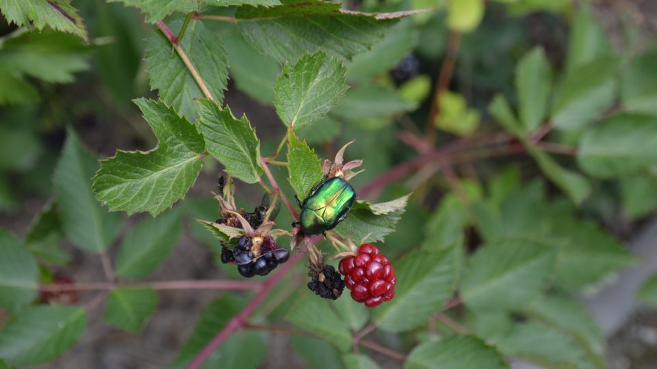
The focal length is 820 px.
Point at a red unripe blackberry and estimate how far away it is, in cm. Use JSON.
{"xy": [369, 276], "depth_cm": 19.8}
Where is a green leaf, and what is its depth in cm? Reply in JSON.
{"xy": [81, 199], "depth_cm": 28.6}
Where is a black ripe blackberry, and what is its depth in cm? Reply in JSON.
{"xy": [258, 255], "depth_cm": 19.7}
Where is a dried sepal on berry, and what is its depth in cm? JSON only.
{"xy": [341, 167], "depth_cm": 20.3}
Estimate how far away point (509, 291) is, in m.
0.298
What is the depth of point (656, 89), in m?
0.364
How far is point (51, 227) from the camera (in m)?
0.298
